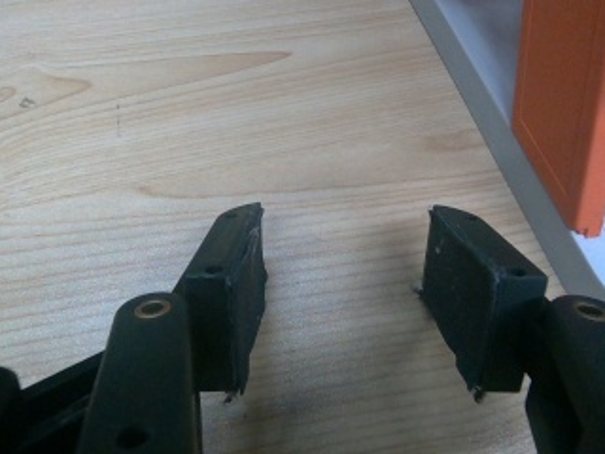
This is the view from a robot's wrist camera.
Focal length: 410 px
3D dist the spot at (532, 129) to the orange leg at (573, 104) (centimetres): 1.6
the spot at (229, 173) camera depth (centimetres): 12.8
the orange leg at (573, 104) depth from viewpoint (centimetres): 9.7
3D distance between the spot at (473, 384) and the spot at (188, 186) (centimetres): 9.3
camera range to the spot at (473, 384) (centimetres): 7.5
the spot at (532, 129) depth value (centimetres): 11.2
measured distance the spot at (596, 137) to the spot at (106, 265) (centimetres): 12.7
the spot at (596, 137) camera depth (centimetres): 9.3
